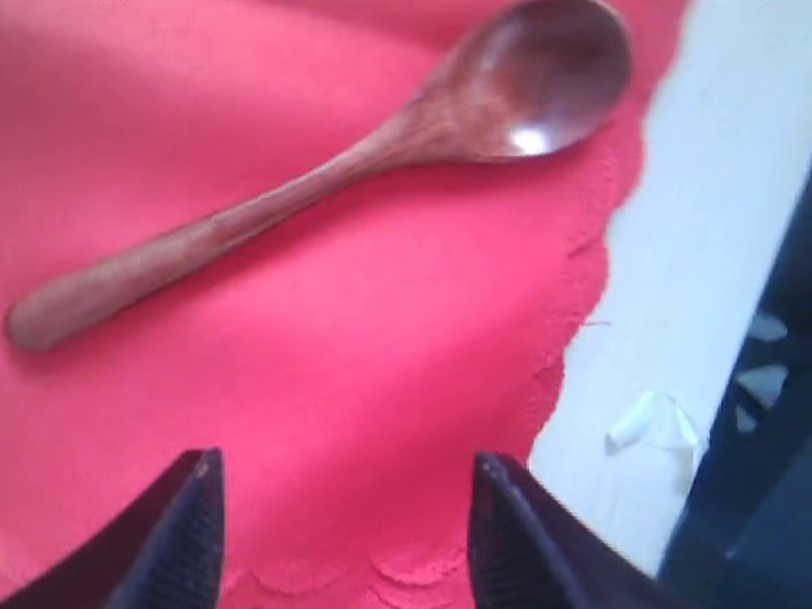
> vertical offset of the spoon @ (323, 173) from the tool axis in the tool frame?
Up by 3.9 centimetres.
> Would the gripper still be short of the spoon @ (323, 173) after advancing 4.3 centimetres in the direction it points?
Yes.
